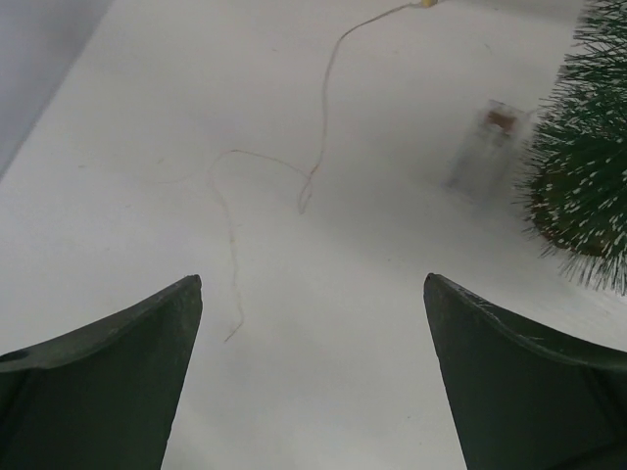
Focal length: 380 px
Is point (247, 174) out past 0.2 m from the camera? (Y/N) Y
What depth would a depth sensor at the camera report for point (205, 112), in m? 0.37 m
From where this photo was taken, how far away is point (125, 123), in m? 0.40 m
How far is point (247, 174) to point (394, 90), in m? 0.15 m
